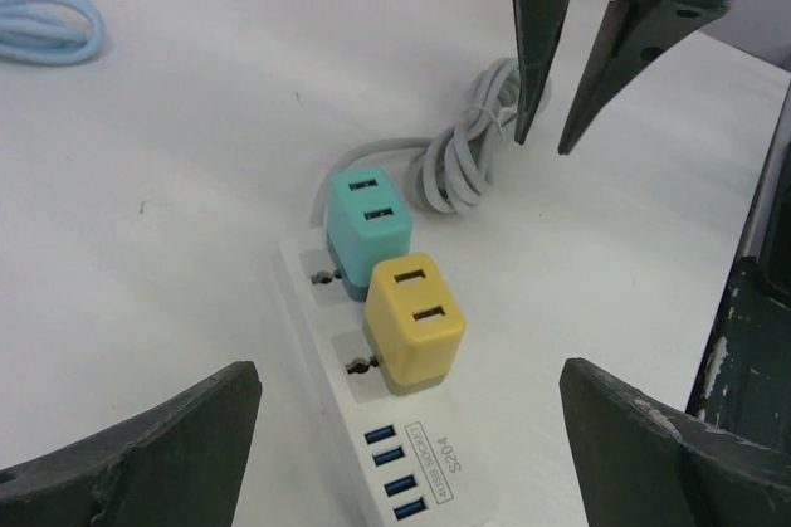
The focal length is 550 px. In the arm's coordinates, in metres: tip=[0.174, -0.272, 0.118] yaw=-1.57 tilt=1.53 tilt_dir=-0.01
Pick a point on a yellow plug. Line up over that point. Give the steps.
Yellow plug: pixel (414, 320)
Spot straight below the gripper: (385, 470)
Gap right in the picture ≈ 0.005 m
Gap up in the picture ≈ 0.040 m
Picture right, in the arm's axes = (cos(yaw), sin(yaw)) = (cos(-1.57), sin(-1.57)) = (0.001, -1.000)
Picture up, in the arm's axes = (-sin(yaw), cos(yaw)) = (1.000, 0.001)
Move = gap right × picture right + gap up × picture up = 0.005 × (0.001, -1.000) + 0.040 × (1.000, 0.001) = (0.040, -0.005) m
Goal = tip + move = (0.174, -0.272) + (0.040, -0.005) = (0.214, -0.277) m
Distance to move = √(0.040² + (-0.005)²) = 0.040 m
Lined up already (within 0.02 m)? 0.040 ≥ 0.02, so no
